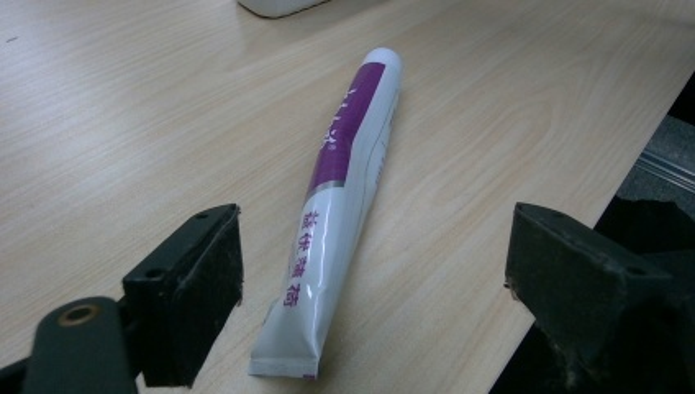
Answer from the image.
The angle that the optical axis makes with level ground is 51 deg.
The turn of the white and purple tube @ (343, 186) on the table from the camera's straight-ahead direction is 12 deg.
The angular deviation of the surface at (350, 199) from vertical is 36 deg.
